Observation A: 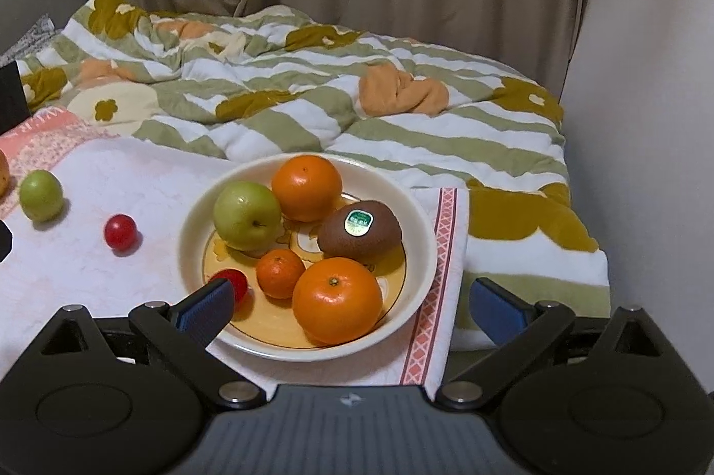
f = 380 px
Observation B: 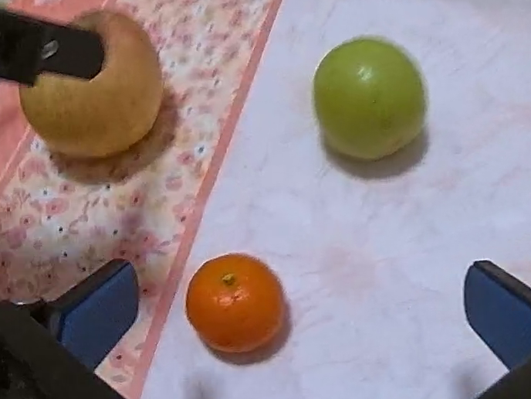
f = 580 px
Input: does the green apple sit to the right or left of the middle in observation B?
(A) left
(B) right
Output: B
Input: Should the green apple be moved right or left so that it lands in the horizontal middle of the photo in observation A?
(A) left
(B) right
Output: B
